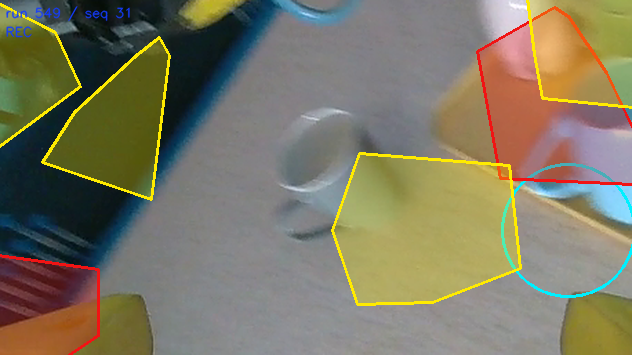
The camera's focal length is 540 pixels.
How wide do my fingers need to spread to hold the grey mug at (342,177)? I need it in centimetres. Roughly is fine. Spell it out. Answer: eleven centimetres
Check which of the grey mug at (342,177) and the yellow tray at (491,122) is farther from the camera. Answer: the yellow tray
